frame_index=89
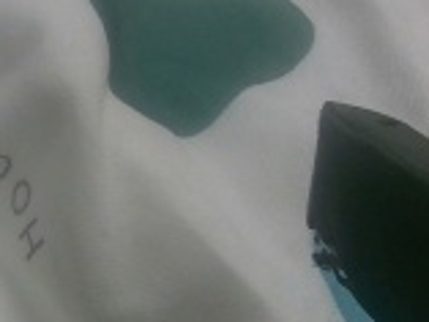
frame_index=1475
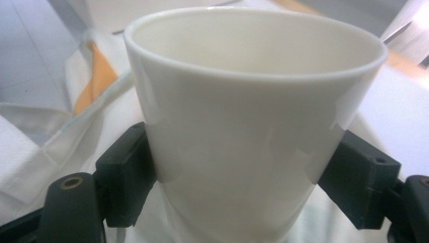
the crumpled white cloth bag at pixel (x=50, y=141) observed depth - 118 millimetres
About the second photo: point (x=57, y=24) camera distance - 300 millimetres
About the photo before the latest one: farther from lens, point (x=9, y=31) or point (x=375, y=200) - point (x=9, y=31)
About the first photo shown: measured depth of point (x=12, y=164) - 142 millimetres
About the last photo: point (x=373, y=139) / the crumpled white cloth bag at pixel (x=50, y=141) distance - 286 millimetres
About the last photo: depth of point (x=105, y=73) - 179 millimetres
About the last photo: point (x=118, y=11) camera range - 289 millimetres
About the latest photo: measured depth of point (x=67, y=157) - 139 millimetres
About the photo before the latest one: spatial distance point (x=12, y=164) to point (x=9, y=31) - 35 millimetres
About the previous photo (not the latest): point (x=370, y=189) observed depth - 91 millimetres
